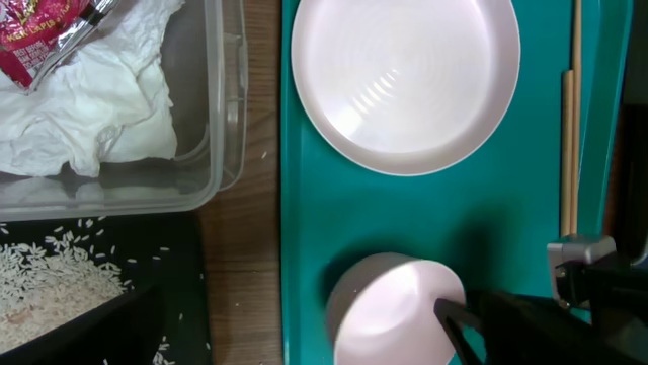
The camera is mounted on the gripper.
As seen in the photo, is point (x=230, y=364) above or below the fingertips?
below

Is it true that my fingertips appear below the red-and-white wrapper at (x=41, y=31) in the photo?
yes

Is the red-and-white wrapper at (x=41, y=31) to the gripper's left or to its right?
left

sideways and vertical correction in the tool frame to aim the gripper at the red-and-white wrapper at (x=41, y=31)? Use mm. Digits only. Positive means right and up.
-179, 68

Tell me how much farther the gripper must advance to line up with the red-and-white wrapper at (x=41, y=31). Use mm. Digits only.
156

